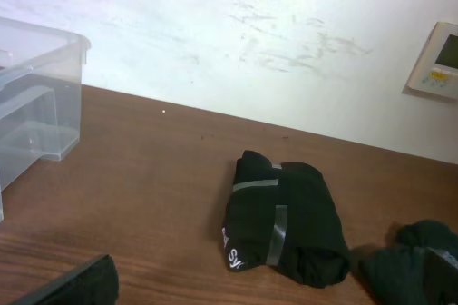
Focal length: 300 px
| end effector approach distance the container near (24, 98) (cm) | 20 |
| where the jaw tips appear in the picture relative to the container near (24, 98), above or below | below |
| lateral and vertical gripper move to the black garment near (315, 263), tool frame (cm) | right 6 / down 14 |
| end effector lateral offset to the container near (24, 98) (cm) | left 22 |
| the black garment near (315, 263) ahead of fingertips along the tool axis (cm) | 15 |
